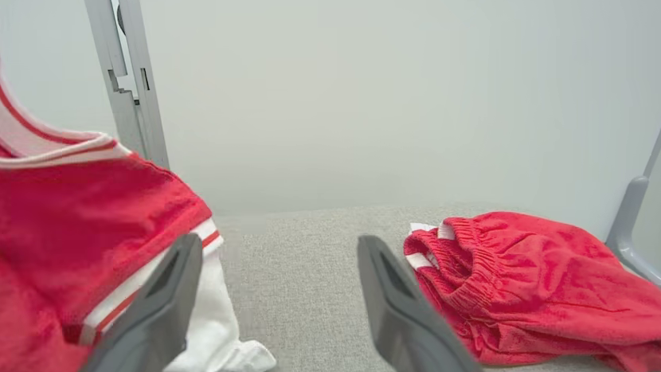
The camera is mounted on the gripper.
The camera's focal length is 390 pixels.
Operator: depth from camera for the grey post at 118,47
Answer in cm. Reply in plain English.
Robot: Looking through the camera, the grey post at 118,47 is about 60.0cm away.
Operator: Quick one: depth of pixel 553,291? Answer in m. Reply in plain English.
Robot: Pixel 553,291 is at a depth of 0.270m.
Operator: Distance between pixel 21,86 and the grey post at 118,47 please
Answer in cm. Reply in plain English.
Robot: The distance of pixel 21,86 from the grey post at 118,47 is about 17.8cm.
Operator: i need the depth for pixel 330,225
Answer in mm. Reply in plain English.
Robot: Pixel 330,225 is at a depth of 418mm.
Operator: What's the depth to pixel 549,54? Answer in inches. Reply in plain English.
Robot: Relative to the camera, pixel 549,54 sits at a depth of 29.6in.
